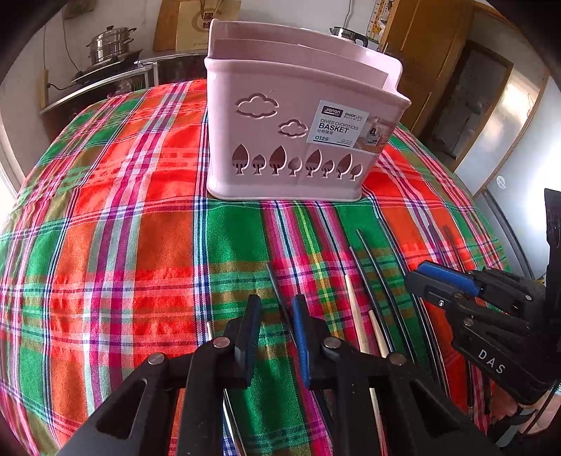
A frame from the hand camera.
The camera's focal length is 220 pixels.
I need to know: is the pink divided chopstick basket at <297, 140> nearer the camera than point <390, 174> is? Write 1 for yes and 0 for no.

1

quick q: the dark chopstick at <275, 284> farther from cam than point <203, 336>? Write 1 for yes and 0 for no.

1

How far back from the lens is the plaid tablecloth at <122, 228> in inches?

About 5.2 inches.

How far does point <447, 304> lie from the point of view of this shot in inches?

About 4.3 inches.

In terms of distance from the camera, by what margin does point <403, 135> exceed point <223, 264> in inches?

About 8.6 inches.

